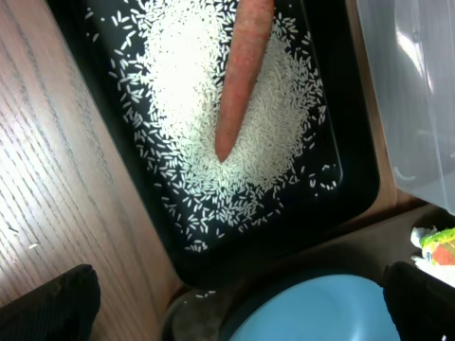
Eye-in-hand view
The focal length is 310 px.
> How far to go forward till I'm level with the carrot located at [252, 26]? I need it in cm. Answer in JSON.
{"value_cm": 16.7}
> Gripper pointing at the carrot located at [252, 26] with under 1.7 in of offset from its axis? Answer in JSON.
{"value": false}
